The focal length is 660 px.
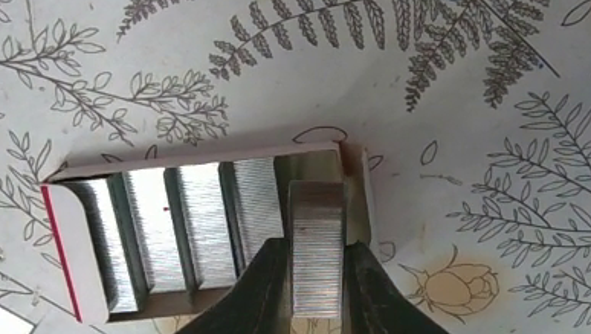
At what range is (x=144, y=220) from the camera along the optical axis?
0.162m

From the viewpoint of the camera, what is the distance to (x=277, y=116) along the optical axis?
15.5 cm

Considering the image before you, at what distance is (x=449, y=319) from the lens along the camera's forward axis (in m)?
0.175

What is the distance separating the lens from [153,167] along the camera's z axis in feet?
0.507

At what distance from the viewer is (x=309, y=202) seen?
5.54 inches

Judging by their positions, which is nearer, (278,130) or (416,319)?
(416,319)

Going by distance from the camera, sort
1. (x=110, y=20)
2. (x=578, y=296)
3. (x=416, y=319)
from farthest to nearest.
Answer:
(x=578, y=296) → (x=110, y=20) → (x=416, y=319)

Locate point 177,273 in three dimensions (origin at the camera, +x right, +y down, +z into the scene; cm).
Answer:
(-2.9, 2.7, 16.7)

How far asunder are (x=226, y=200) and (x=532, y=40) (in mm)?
80

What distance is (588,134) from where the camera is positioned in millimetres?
154

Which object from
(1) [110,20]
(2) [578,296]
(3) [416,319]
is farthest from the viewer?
(2) [578,296]

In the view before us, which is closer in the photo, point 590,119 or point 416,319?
point 416,319

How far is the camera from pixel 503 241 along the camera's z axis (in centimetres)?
16.5

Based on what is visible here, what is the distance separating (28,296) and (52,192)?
0.037m

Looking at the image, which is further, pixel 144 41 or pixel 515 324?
pixel 515 324

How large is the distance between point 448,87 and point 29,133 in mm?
98

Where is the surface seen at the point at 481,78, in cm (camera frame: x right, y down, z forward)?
(4.3, -2.0, 15.0)

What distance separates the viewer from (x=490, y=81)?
0.150 metres

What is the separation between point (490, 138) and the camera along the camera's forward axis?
0.155 metres

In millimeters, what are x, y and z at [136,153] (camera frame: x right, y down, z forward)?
(-38, -3, 159)

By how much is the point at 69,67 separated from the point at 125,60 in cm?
1.3

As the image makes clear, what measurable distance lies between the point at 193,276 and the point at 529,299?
88mm

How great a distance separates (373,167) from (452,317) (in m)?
0.049
